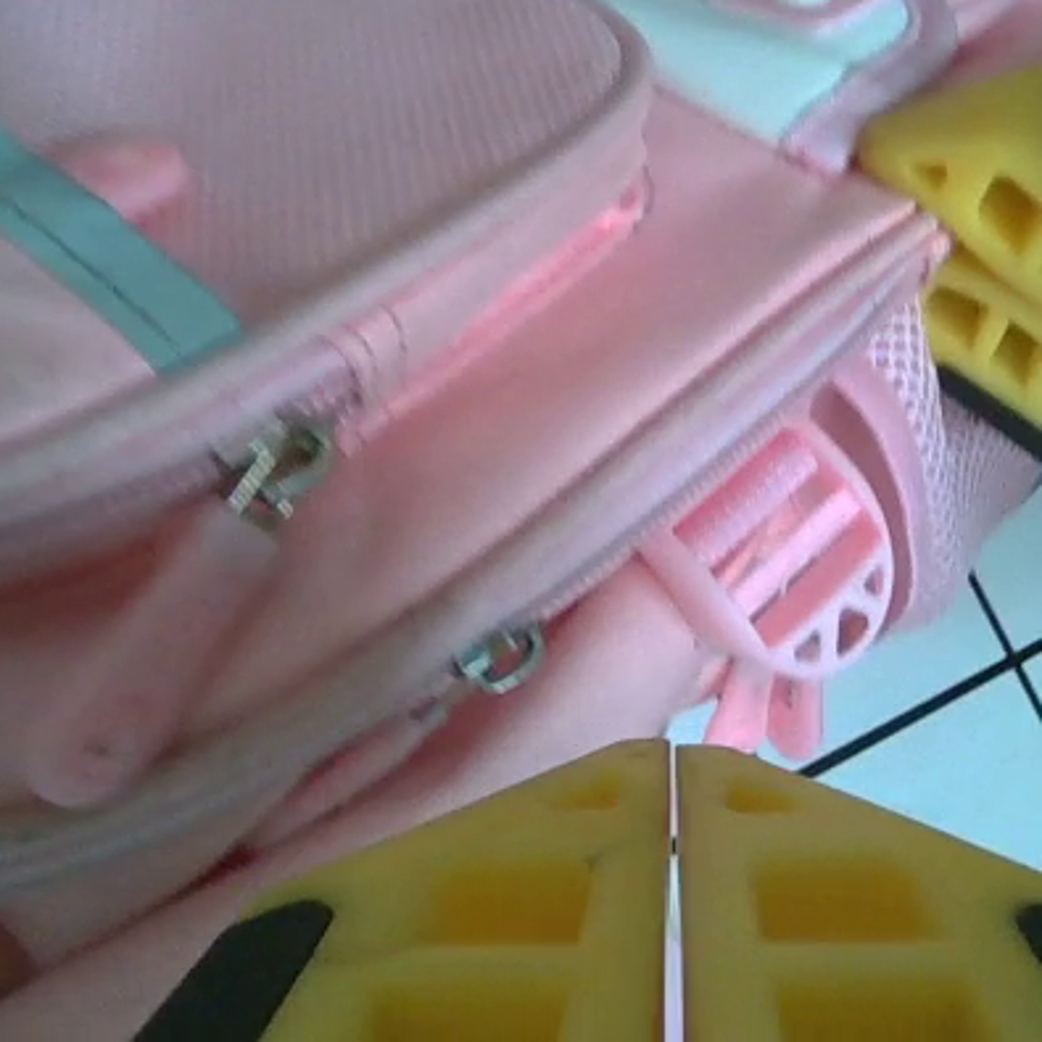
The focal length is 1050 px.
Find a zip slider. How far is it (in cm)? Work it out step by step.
Position in the image: (114, 718)
Opposite edges: (52, 802), (324, 429)
Size in pixels = sqrt((324 - 52)^2 + (802 - 429)^2) = 462 px
True size: about 4.3 cm
Distance = focal length * true size / size in pixels = 1050 * 4.3 / 462 = 9.8 cm
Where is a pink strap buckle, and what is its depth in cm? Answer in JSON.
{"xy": [776, 568], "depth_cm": 14.9}
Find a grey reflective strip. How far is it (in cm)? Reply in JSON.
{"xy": [43, 212], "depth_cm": 10.9}
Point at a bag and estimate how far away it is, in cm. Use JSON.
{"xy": [378, 383], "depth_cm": 11.5}
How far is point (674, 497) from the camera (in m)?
0.135
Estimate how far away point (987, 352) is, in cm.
17.8
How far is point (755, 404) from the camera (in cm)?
14.3
